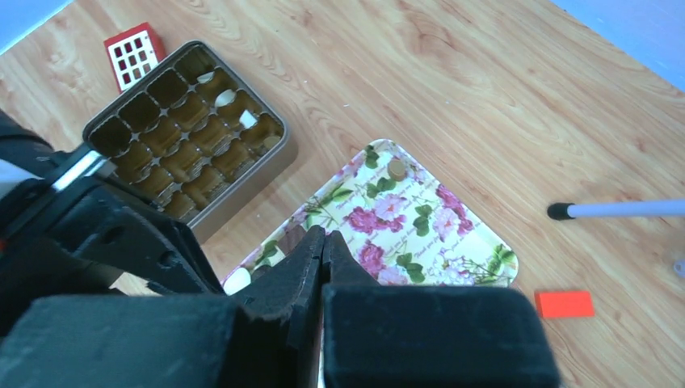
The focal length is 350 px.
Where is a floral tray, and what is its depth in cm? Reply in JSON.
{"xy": [419, 240], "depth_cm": 38.6}
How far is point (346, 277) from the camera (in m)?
0.089
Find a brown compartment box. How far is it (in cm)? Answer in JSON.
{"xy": [193, 137], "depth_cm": 39.7}
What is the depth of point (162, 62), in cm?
40.7
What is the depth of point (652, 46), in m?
0.409
